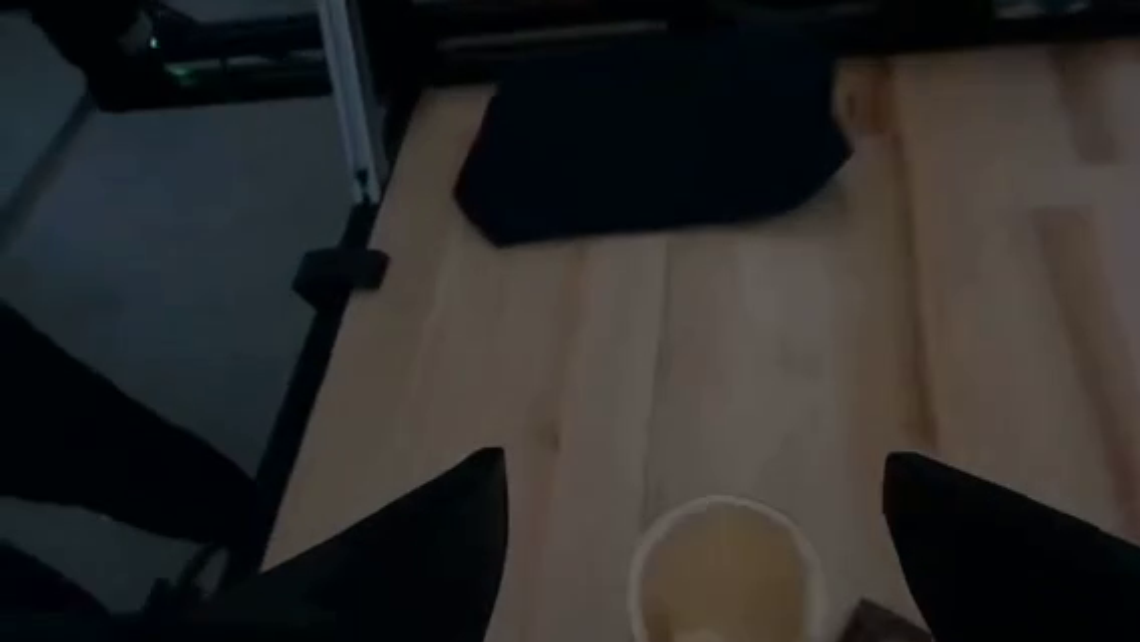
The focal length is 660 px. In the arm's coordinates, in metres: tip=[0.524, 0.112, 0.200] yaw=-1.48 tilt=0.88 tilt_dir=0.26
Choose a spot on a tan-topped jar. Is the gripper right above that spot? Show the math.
Tan-topped jar: pixel (725, 590)
Where the gripper would land: (746, 579)
Offset right in the image: about -0.006 m
Offset up in the image: about -0.002 m
Image right, in the arm's axes = (cos(yaw), sin(yaw)) = (cos(-1.48), sin(-1.48)) = (0.091, -0.996)
Image up, in the arm's axes = (-sin(yaw), cos(yaw)) = (0.996, 0.091)
Move = offset right * image right + offset up * image up = -0.006 * (0.091, -0.996) + (-0.002) * (0.996, 0.091) = (-0.003, 0.006) m
Target = tip + move = (0.524, 0.112) + (-0.003, 0.006) = (0.521, 0.118) m
Length of the move = sqrt((-0.003)^2 + 0.006^2) = 0.007 m
Lined up (within 0.02 m)? 0.007 < 0.02, so yes
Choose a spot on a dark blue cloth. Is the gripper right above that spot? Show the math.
Dark blue cloth: pixel (643, 139)
Where the gripper would land: (746, 579)
Offset right in the image: about -0.048 m
Offset up in the image: about 0.276 m
Image right, in the arm's axes = (cos(yaw), sin(yaw)) = (cos(-1.48), sin(-1.48)) = (0.091, -0.996)
Image up, in the arm's axes = (-sin(yaw), cos(yaw)) = (0.996, 0.091)
Move = offset right * image right + offset up * image up = -0.048 * (0.091, -0.996) + 0.276 * (0.996, 0.091) = (0.271, 0.073) m
Target = tip + move = (0.524, 0.112) + (0.271, 0.073) = (0.795, 0.185) m
Length of the move = sqrt(0.271^2 + 0.073^2) = 0.281 m
Lined up (within 0.02 m)? 0.281 >= 0.02, so no
